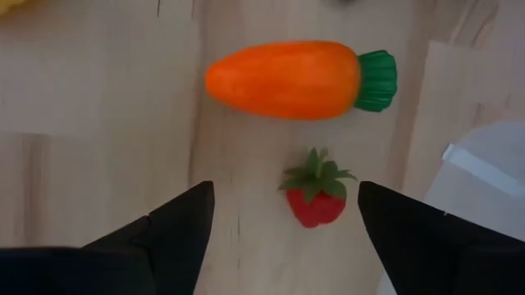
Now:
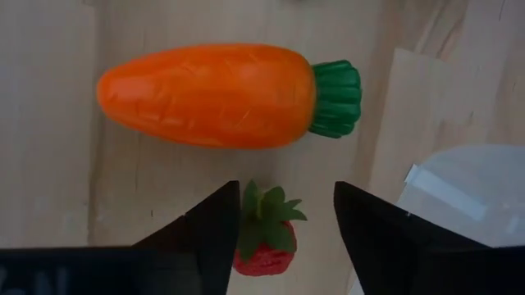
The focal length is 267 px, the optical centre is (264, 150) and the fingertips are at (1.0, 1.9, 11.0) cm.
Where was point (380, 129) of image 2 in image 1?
[416, 109]
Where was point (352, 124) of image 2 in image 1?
[389, 98]
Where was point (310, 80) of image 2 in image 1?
[356, 66]
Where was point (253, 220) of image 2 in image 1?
[312, 178]
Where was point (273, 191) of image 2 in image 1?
[329, 163]
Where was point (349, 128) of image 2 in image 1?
[387, 102]
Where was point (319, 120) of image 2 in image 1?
[363, 96]
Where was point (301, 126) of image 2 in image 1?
[348, 101]
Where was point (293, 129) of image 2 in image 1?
[342, 103]
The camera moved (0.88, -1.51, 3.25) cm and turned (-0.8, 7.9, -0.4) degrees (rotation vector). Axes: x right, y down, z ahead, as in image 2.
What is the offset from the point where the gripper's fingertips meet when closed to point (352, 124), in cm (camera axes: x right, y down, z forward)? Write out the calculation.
Same point in image 1: (389, 98)
Lens distortion: small
Corrected for the turn = (389, 98) rotated by (0.8, -7.9, 0.4) degrees = (347, 98)
Shift in y = 98 − 124 = -26 px
Pixels from centre = 98 − 150 = -52 px
Depth = (focal length × move down − pixels from centre × move ahead) ÷ shift = (267 × (-1.51) − (-52) × 3.25) ÷ (-26) = (-403.17 − (-169)) ÷ (-26) = -234.17 ÷ (-26) = 9.0 cm
Right of the camera = (x − centre x) × depth ÷ focal length = (352 − 264) × 9.0 ÷ 267 = 3.0 cm
Down from the camera = (y − centre y) × depth ÷ focal length = (124 − 150) × 9.0 ÷ 267 = -0.9 cm
Offset = (right, down, depth) − fingertips = (3.0, -0.9, 9.0) − (1.0, 1.9, 11.0) = (2.0, -2.8, -2.0) cm
Between the fingers? no
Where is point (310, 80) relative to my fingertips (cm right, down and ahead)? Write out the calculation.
Same point in image 1: (356, 66)
Lens distortion: small
Corrected for the turn = (356, 66) rotated by (0.8, -7.9, 0.4) degrees = (317, 66)
Shift in y = 66 − 80 = -14 px
Pixels from centre = 66 − 150 = -84 px
Depth = (focal length × move down − pixels from centre × move ahead) ÷ shift = (267 × (-1.51) − (-84) × 3.25) ÷ (-14) = (-403.17 − (-273)) ÷ (-14) = -130.17 ÷ (-14) = 9.3 cm
Right of the camera = (x − centre x) × depth ÷ focal length = (310 − 264) × 9.3 ÷ 267 = 1.6 cm
Down from the camera = (y − centre y) × depth ÷ focal length = (80 − 150) × 9.3 ÷ 267 = -2.4 cm
Offset = (right, down, depth) − fingertips = (1.6, -2.4, 9.3) − (1.0, 1.9, 11.0) = (0.6, -4.3, -1.7) cm
Between the fingers? no
